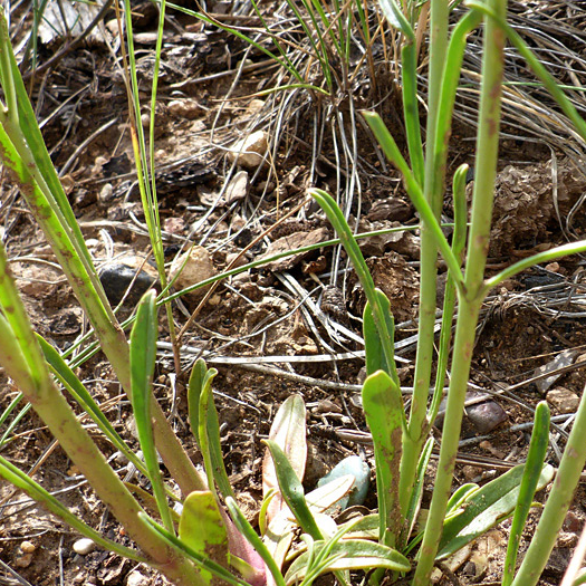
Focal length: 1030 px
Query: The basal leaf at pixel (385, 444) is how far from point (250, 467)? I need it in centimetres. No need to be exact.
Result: 8 cm
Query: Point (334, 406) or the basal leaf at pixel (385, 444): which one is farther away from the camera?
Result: point (334, 406)
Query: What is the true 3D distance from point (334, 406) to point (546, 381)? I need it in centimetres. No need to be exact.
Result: 6 cm
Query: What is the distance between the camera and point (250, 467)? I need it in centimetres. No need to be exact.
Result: 27 cm
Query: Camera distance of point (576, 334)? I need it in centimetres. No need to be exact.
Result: 29 cm
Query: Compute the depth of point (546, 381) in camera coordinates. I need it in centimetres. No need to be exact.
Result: 28 cm
